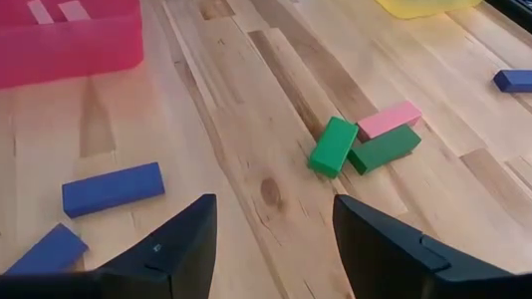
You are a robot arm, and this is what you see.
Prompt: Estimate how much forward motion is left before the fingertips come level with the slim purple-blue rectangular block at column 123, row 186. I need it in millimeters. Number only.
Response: 136

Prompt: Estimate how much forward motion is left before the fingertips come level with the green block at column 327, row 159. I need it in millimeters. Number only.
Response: 175

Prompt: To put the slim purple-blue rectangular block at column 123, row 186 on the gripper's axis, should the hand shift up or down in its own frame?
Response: down

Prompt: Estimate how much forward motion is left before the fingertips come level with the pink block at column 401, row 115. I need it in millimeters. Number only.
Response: 231

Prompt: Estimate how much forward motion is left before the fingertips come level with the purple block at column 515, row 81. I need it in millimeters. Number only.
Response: 293

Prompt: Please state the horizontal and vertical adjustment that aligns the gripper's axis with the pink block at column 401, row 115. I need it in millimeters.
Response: 144 to the right, 26 down

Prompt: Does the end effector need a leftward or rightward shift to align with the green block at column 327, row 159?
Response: right

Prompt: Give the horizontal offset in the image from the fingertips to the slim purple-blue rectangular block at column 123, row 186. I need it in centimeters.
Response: 11.4 to the left

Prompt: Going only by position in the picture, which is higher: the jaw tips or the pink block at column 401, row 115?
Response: the pink block at column 401, row 115

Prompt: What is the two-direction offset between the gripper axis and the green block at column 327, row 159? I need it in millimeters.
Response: 57 to the right, 54 down

